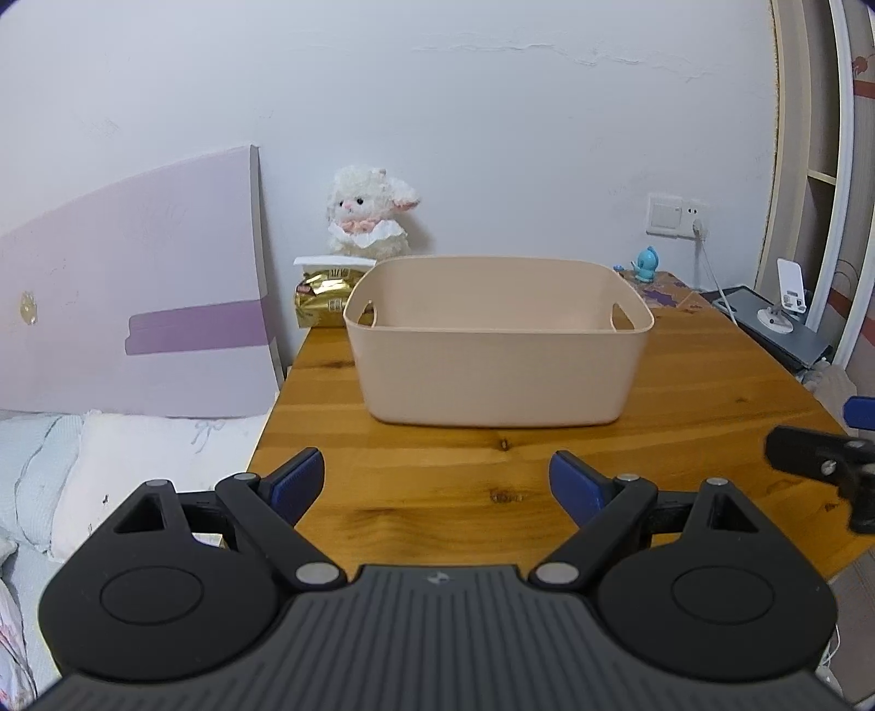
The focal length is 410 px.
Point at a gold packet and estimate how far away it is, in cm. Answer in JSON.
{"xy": [329, 280], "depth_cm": 60.8}
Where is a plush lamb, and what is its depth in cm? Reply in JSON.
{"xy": [366, 198], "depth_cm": 63.6}
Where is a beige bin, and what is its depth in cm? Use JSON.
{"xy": [469, 342], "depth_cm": 34.2}
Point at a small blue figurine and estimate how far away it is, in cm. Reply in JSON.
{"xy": [645, 265], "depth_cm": 75.1}
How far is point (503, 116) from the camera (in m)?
0.664
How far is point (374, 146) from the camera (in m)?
0.684
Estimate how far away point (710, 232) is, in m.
0.786
